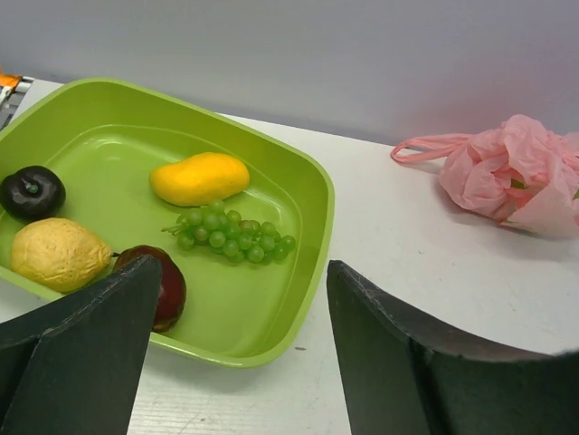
Q1. If I'm looking through this camera, how far away is the spot at 449,241? Answer in cm.
A1. Approx. 58.0 centimetres.

Q2. how far apart the spot at 491,60 and the spot at 411,323
Answer in cm.
A2. Approx. 57.9 centimetres.

Q3. How far into the scene is the spot at 491,60, counting from the camera? Answer in cm.
A3. Approx. 55.6 centimetres.

Q4. Does the gap between the lens and the spot at 271,217 exceed 100 centimetres? (Y/N)
A4. N.

Q5. From this vantage point, how far off is the spot at 244,261? Answer in cm.
A5. Approx. 46.3 centimetres.

